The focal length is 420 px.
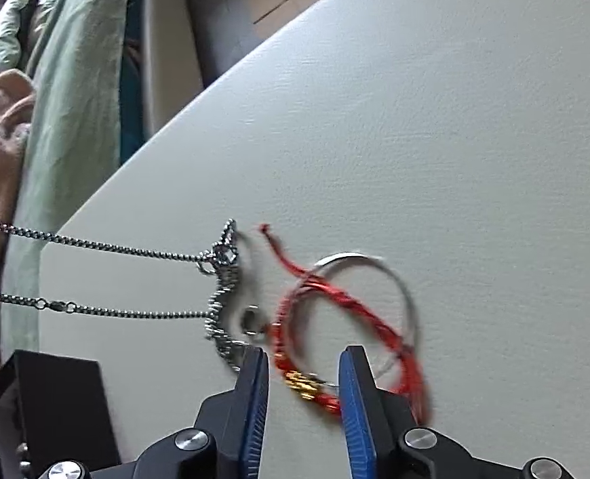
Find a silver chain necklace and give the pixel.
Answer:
(129, 250)

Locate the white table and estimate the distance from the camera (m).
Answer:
(529, 128), 0.129 m

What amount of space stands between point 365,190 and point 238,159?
3.10 inches

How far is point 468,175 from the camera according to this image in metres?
0.140

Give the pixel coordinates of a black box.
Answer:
(48, 419)

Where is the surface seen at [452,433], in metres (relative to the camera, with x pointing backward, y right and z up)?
(-0.119, 0.051, -0.063)

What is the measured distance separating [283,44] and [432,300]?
16.5cm

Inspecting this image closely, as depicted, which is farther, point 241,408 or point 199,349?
point 199,349

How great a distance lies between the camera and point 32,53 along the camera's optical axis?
65.7 centimetres

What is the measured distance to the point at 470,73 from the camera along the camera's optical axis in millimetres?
149

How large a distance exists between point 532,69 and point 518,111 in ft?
0.067

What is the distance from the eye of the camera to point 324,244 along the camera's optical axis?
0.169 m

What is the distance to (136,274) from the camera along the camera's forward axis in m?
0.239

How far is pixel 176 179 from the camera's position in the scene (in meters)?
0.241

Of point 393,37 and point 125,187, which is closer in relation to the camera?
point 393,37

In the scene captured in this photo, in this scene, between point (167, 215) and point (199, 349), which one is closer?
point (199, 349)

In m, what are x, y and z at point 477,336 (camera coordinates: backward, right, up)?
(-0.124, 0.059, -0.031)

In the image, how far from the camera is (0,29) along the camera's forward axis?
2.087 feet

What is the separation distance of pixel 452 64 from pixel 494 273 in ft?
0.290

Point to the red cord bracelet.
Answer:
(346, 311)

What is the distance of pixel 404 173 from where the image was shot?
0.156m
